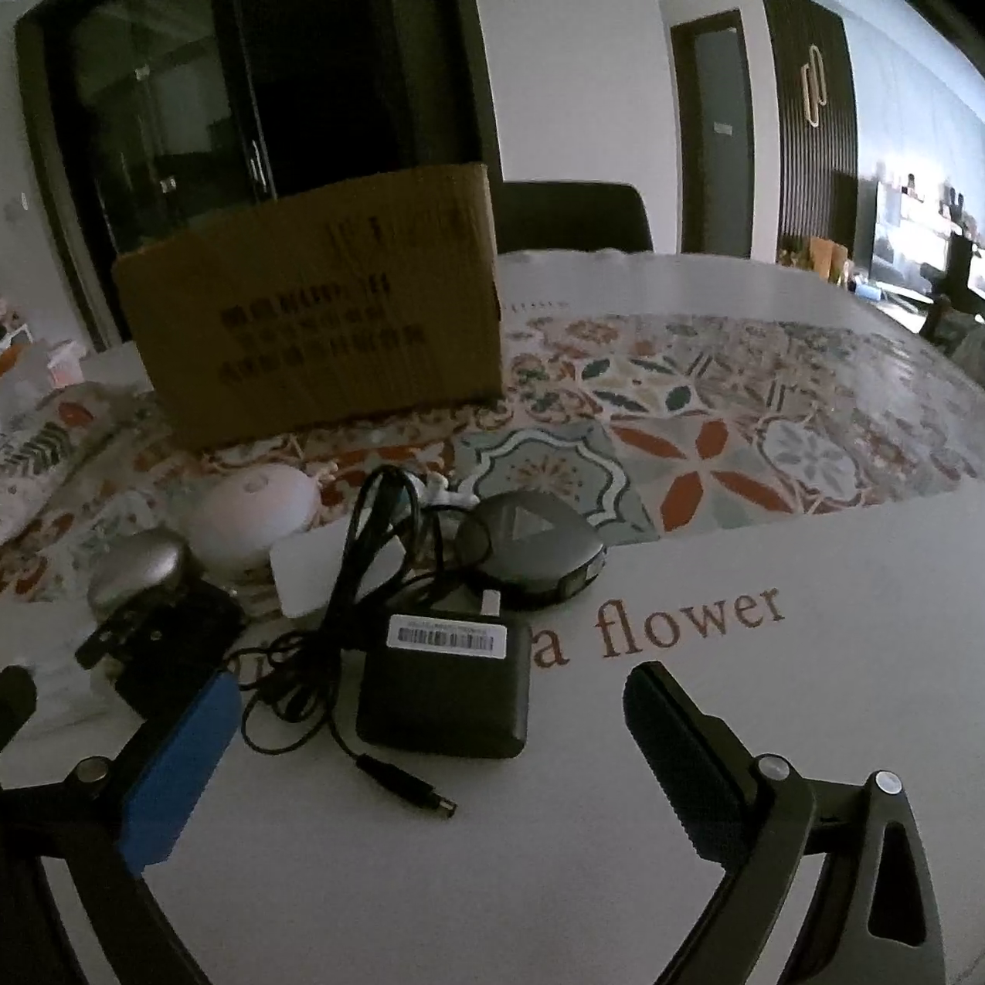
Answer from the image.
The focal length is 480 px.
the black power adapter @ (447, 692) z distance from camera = 13.5 cm.
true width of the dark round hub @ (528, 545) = 5.4 cm.
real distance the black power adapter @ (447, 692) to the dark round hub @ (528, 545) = 6.6 cm.
